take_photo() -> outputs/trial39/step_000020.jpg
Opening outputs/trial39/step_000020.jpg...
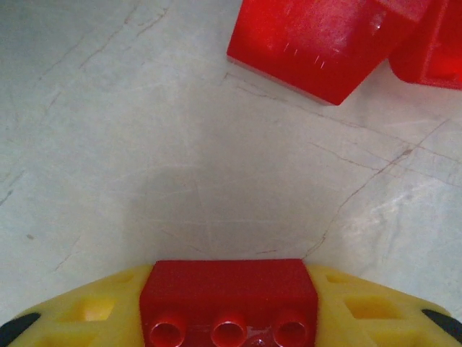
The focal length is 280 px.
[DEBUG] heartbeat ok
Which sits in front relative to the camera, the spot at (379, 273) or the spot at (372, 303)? The spot at (372, 303)
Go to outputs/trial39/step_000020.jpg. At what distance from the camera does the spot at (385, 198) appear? 8.7 cm
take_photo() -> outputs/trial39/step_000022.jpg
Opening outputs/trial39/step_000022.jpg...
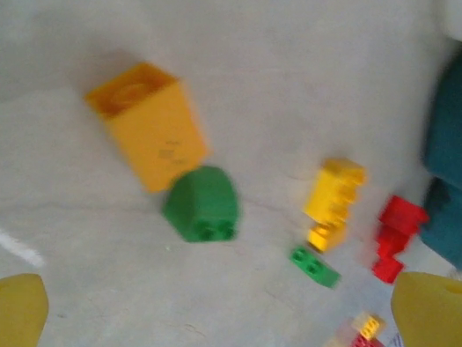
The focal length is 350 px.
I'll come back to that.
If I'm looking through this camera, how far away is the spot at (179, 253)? 21.6 cm
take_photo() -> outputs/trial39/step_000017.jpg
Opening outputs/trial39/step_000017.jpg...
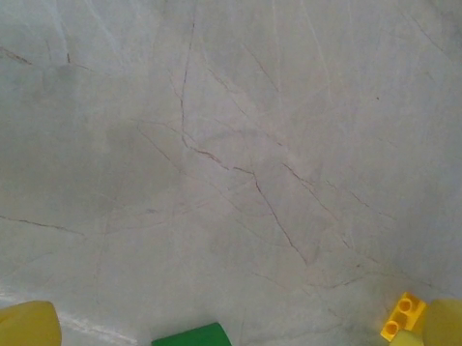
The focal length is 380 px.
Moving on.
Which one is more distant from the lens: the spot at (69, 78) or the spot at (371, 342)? The spot at (371, 342)
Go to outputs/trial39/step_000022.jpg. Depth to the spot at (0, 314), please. 7.4 cm
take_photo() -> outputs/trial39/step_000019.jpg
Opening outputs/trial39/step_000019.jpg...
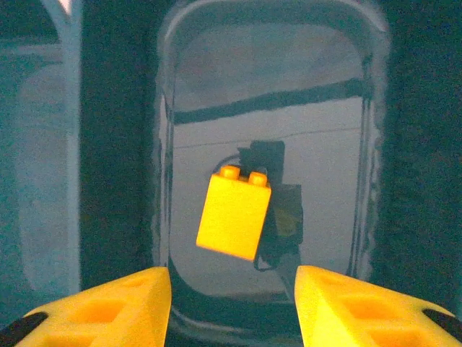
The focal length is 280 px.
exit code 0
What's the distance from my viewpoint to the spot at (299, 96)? 16.8 cm
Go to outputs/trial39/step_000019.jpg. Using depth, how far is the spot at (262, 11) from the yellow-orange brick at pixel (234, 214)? 12.0 cm
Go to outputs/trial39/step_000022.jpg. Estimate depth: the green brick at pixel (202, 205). 17.2 cm
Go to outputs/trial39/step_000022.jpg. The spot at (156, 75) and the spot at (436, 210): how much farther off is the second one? 30.4 cm
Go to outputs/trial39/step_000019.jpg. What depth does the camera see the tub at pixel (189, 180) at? 18.2 cm
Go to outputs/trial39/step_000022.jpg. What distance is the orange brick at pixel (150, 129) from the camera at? 12.7 cm
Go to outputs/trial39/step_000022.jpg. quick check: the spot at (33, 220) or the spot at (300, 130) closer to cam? The spot at (33, 220)
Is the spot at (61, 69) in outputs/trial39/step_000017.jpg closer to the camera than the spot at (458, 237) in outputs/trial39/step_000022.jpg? Yes
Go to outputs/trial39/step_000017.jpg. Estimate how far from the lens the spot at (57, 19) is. 11.7 cm
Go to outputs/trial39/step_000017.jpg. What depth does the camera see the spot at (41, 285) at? 13.3 cm
